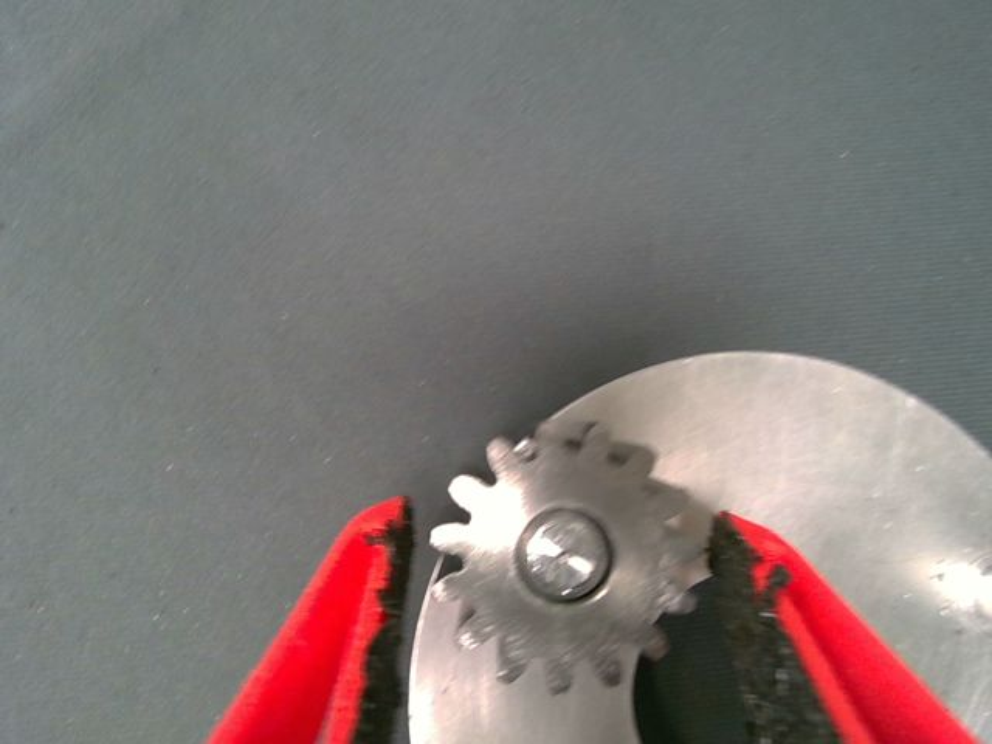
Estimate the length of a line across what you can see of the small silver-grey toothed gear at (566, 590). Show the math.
Actual size ≈ 4.3 cm
Edge pixels: (561, 421), (570, 685)
Apparent size = √((570 − 561)² + (685 − 421)²) = 264 px
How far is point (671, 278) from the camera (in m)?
0.128
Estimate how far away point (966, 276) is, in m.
0.130
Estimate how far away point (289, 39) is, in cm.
12.8
